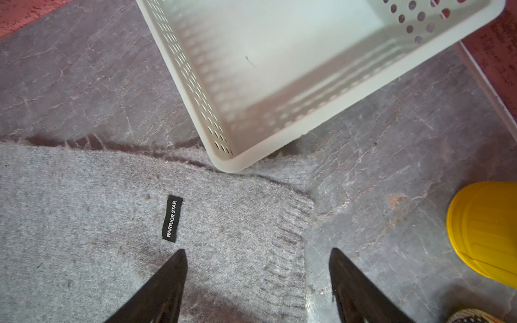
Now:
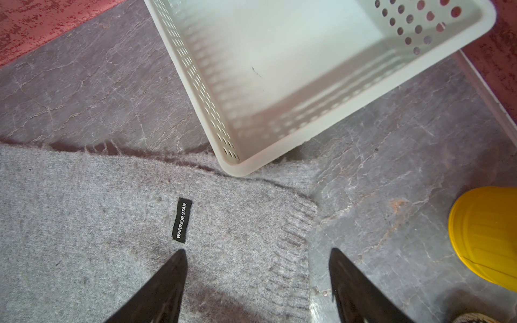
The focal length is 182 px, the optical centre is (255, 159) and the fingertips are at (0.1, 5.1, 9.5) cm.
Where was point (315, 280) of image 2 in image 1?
[311, 278]
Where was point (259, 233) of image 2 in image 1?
[253, 231]
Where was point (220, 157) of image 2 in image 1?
[211, 152]
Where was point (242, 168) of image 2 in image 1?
[235, 163]
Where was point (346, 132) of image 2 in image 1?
[344, 125]
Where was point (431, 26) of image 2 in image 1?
[434, 13]
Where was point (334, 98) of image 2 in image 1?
[331, 90]
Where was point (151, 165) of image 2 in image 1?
[138, 161]
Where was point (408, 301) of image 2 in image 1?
[405, 297]
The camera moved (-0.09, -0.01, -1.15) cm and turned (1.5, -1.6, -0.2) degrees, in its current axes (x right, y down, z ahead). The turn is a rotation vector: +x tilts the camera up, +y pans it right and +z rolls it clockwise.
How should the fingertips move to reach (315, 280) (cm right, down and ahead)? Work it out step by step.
Same point in image 1: (311, 278)
Lens distortion: small
With the camera's turn undone = (311, 278) rotated by (-1.5, 1.6, 0.2) degrees = (317, 286)
Disparity in y = 286 - 280 = 6 px, too small to triangulate
Estimated depth ≈ 20.8 cm
Right of the camera ≈ 6.9 cm
Down from the camera ≈ 12.9 cm
Offset = (right, down, depth) - fingertips = (6.9, 12.9, 20.8) - (0.1, 5.1, 9.5) = (6.8, 7.8, 11.3) cm
Is that point where the fingertips would close? no
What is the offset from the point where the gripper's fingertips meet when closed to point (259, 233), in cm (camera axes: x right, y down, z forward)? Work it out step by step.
Same point in image 1: (253, 231)
Lens distortion: small
With the camera's turn undone = (253, 231) rotated by (-1.5, 1.6, 0.2) degrees = (258, 237)
Disparity in y = 237 - 233 = 4 px, too small to triangulate
Estimated depth ≈ 22.4 cm
Right of the camera ≈ 0.5 cm
Down from the camera ≈ 8.6 cm
Offset = (right, down, depth) - fingertips = (0.5, 8.6, 22.4) - (0.1, 5.1, 9.5) = (0.4, 3.5, 12.9) cm
Is that point where the fingertips would close? no
